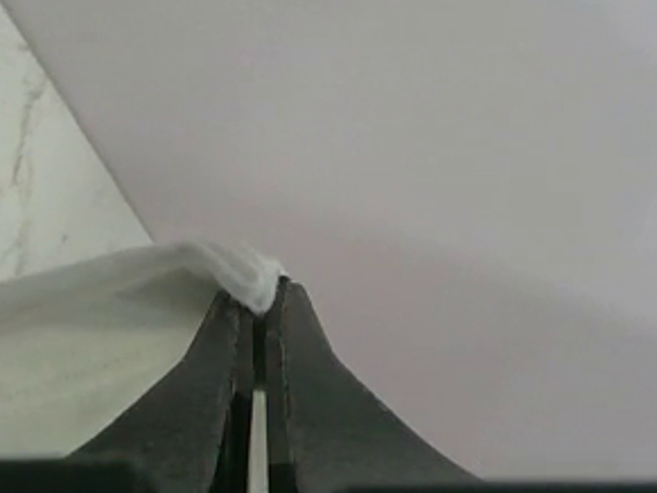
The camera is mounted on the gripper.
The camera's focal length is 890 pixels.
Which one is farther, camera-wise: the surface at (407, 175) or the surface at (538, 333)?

surface at (538, 333)

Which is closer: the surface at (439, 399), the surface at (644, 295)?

surface at (644, 295)

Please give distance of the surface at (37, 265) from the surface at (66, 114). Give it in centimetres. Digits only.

13.7

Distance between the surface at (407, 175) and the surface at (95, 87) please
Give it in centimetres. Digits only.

26.9

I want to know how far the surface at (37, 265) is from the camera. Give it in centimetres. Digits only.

69.8

